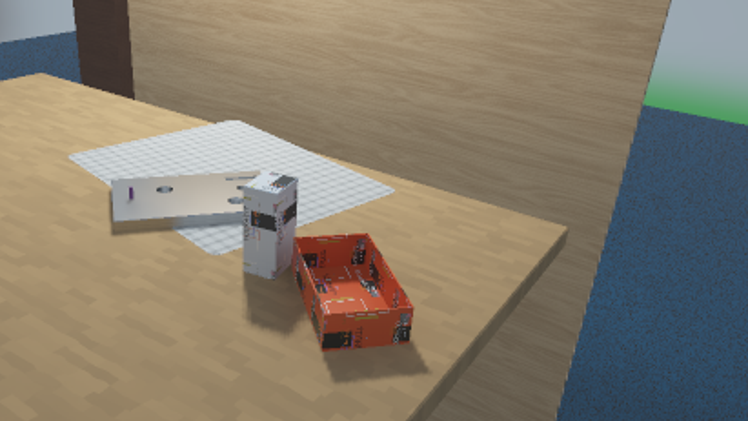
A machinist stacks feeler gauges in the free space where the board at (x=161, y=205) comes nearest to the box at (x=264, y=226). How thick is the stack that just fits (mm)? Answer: 82 mm
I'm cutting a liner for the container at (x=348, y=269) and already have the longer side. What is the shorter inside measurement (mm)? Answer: 80 mm
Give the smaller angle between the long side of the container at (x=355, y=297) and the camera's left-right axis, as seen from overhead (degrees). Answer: 73°
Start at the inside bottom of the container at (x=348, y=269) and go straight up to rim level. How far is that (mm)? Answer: 39 mm
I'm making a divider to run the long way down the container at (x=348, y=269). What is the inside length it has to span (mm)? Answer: 143 mm
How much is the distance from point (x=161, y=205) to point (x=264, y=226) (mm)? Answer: 199 mm
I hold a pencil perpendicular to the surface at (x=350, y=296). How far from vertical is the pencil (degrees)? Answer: 0°
